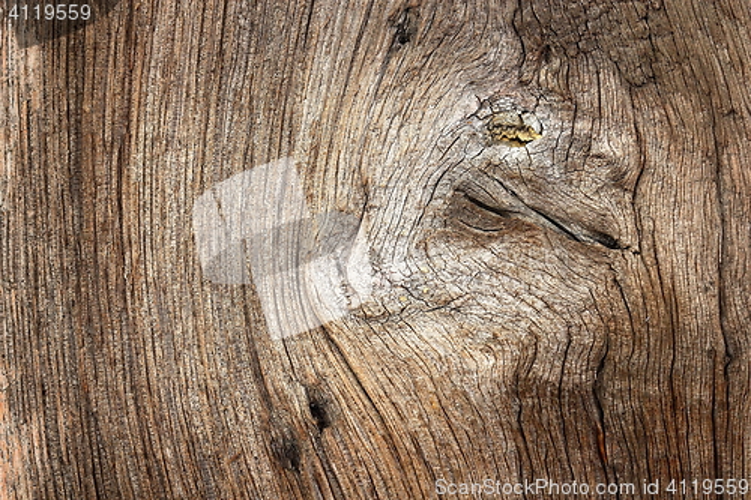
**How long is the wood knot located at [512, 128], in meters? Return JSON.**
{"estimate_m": 0.015}

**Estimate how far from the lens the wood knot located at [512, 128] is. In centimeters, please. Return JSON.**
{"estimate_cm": 27.1}

